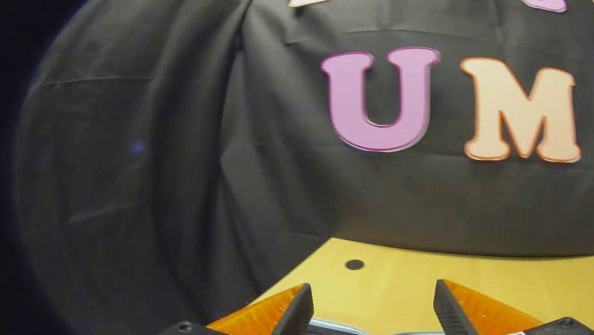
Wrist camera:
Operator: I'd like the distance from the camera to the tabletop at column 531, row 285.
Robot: around 30.3 cm
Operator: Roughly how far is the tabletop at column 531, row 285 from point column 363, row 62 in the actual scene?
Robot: around 80.0 cm
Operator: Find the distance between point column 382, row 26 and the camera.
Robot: around 55.8 cm
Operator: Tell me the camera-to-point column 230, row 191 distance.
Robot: around 87.5 cm
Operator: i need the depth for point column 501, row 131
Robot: around 42.5 cm
